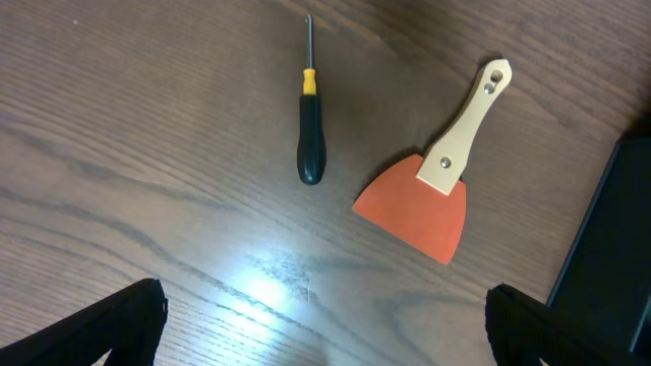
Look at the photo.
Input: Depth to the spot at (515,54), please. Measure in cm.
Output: 30.0 cm
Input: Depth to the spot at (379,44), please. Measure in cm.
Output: 29.6 cm
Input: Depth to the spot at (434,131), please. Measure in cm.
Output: 29.9 cm
